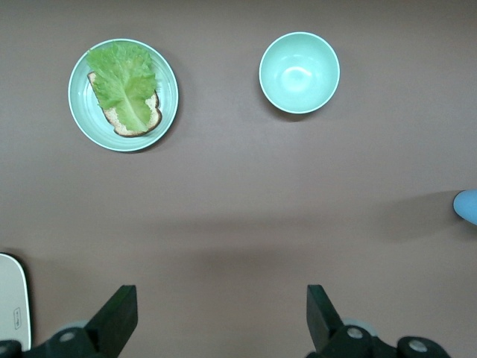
Estimate the pale green bowl at column 299, row 72's real width, not how big it looks in the image.
=> roughly 135 millimeters
